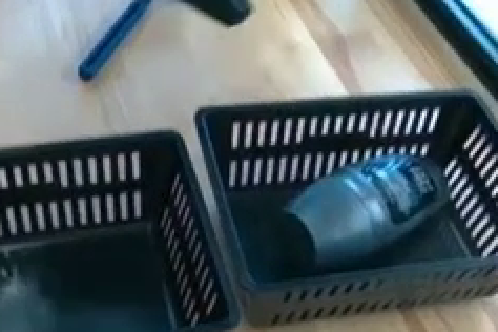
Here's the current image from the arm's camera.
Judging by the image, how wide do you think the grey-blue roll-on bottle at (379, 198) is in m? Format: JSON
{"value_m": 0.043}
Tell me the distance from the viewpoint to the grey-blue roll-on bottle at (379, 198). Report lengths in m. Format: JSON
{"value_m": 0.323}
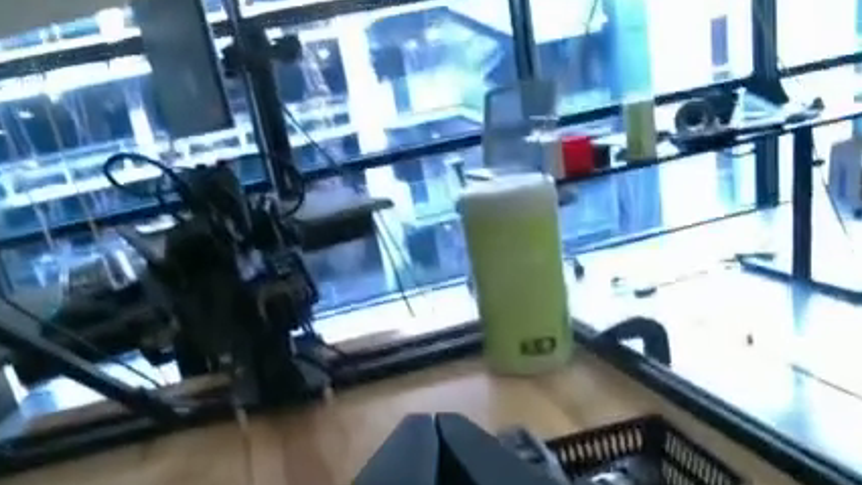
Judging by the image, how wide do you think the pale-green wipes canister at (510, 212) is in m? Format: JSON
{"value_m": 0.093}
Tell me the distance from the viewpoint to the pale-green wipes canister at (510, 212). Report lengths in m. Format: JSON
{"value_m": 0.680}
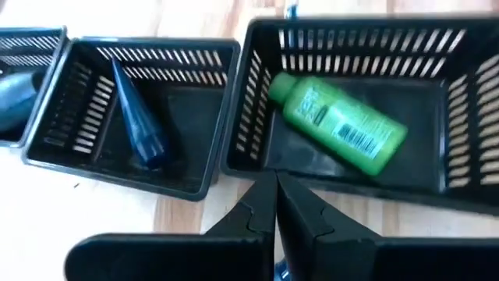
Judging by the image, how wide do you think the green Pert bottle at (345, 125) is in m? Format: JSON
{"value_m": 0.038}
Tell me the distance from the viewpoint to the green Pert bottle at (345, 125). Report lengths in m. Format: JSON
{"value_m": 0.171}
